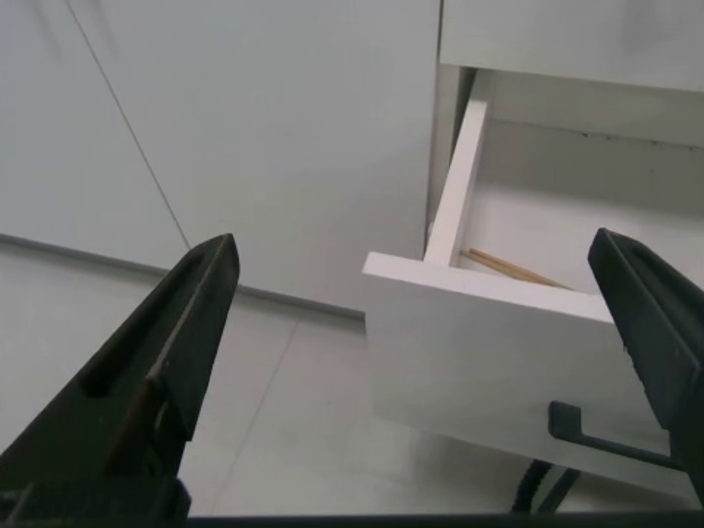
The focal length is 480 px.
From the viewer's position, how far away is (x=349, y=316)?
2.776ft

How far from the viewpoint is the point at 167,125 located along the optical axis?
1.932ft

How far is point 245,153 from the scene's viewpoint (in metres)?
0.585

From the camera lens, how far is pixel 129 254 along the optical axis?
0.823m

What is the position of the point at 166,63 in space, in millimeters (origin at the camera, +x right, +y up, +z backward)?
(-198, 212, -523)

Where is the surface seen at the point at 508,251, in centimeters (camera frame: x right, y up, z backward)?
(16.8, 1.3, -51.9)

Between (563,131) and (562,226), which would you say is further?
(563,131)

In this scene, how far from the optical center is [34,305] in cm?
94.2

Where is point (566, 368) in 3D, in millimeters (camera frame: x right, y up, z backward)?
(136, -67, -300)

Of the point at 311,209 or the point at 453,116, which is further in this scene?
the point at 311,209

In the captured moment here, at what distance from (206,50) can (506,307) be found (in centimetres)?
40.5

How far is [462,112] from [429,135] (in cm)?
4.5

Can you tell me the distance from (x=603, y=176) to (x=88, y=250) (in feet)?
2.683

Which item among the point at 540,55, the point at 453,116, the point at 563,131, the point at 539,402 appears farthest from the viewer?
the point at 563,131

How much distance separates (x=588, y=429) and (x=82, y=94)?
0.641m

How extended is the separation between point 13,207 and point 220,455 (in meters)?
0.534

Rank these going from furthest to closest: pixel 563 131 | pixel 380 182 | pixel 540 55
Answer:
1. pixel 563 131
2. pixel 380 182
3. pixel 540 55

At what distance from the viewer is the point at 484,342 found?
0.303 meters

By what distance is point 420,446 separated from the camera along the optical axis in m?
0.701

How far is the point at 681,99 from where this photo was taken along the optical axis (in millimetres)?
579

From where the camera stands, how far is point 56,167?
709mm

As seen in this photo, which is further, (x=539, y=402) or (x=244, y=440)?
(x=244, y=440)

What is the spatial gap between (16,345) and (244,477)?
51.2 centimetres
